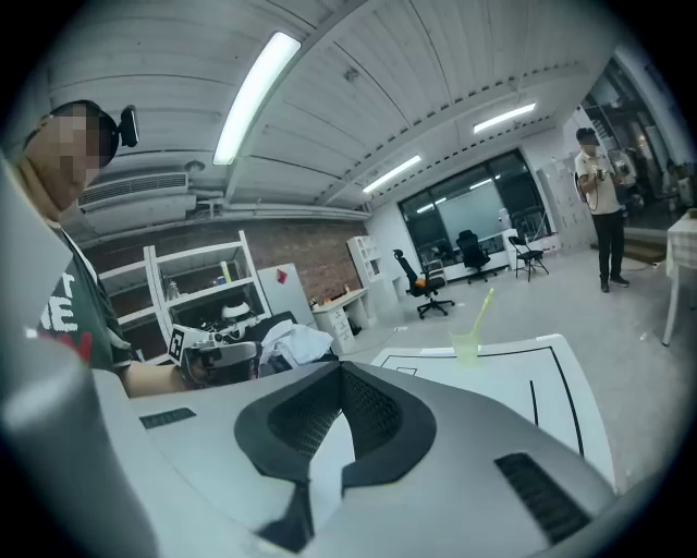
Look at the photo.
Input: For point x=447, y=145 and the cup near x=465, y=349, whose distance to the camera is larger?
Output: Point x=447, y=145
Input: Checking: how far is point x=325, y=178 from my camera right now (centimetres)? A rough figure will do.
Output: 279cm
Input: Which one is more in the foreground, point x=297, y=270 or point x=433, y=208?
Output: Point x=297, y=270
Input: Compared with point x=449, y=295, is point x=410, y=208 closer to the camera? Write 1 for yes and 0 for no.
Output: 0
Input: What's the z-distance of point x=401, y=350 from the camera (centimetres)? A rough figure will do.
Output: 60cm
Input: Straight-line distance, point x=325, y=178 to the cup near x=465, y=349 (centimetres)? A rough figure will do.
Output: 328cm
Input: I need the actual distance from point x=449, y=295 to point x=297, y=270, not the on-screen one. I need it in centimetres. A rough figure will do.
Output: 308cm
